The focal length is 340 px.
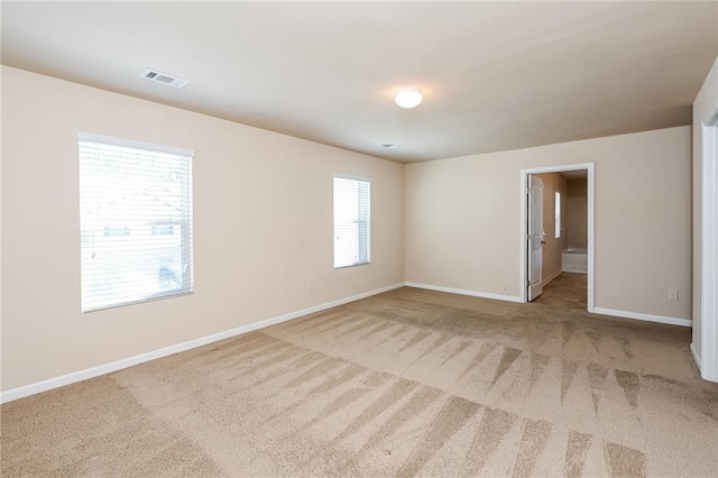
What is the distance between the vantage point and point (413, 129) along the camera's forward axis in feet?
13.9

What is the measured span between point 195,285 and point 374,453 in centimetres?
260

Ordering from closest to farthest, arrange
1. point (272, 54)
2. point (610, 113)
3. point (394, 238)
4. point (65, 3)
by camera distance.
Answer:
point (65, 3) → point (272, 54) → point (610, 113) → point (394, 238)

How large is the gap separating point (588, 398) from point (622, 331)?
2.07m

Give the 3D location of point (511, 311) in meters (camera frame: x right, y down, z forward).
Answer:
(2.22, 1.05, 4.94)

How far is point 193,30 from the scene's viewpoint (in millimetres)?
2045

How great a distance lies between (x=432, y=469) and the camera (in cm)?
180

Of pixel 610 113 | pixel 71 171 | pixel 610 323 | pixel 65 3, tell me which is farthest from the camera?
pixel 610 323

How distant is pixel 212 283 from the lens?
3.77 metres

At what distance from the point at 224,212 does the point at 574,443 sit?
3.68 meters

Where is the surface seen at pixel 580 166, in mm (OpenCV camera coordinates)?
(3183, -1039, 4871)

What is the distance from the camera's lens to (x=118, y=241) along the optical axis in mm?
3096

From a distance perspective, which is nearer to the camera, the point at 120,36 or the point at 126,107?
the point at 120,36

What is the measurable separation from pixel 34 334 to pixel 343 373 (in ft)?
8.10

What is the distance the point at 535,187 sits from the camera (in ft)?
18.6

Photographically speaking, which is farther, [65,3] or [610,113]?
[610,113]

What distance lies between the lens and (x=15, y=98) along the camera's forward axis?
254 centimetres

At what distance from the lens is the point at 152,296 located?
131 inches

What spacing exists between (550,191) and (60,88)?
7940mm

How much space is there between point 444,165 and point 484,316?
9.43 feet

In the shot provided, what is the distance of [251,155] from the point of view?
161 inches

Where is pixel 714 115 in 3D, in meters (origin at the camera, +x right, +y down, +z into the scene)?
(2.62, -0.92, 2.51)

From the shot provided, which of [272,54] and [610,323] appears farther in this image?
[610,323]
